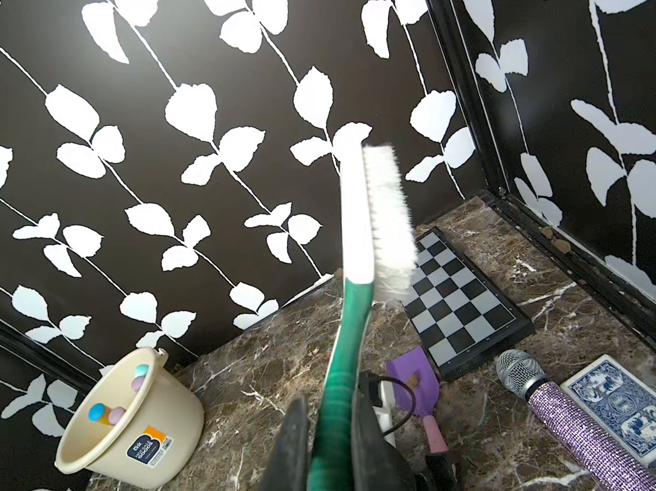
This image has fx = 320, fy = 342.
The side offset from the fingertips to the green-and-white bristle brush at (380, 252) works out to 0.020 m to the right.
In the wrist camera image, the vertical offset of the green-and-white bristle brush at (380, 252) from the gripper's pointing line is 0.025 m up.
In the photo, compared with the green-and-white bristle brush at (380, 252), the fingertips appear lower.
